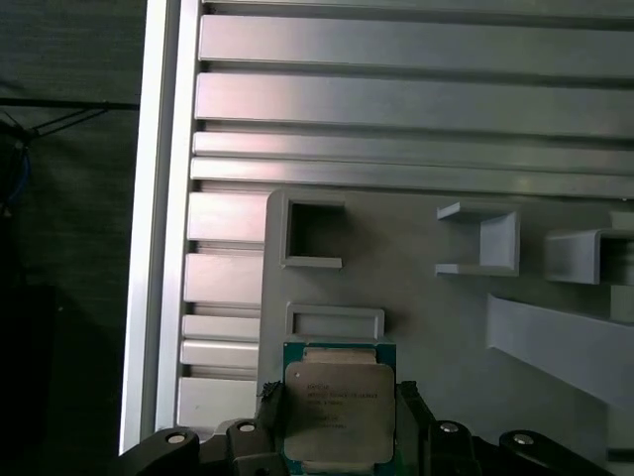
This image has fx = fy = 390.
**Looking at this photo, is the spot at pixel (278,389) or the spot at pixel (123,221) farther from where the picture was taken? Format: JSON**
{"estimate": "spot at pixel (123,221)"}

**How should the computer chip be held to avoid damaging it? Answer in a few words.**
Gently, by its edges

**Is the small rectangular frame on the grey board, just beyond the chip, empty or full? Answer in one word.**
Empty

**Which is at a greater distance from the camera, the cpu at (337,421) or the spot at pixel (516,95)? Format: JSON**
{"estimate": "spot at pixel (516,95)"}

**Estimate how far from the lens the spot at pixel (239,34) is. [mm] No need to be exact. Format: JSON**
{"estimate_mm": 260}

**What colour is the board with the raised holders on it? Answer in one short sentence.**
The board is grey.

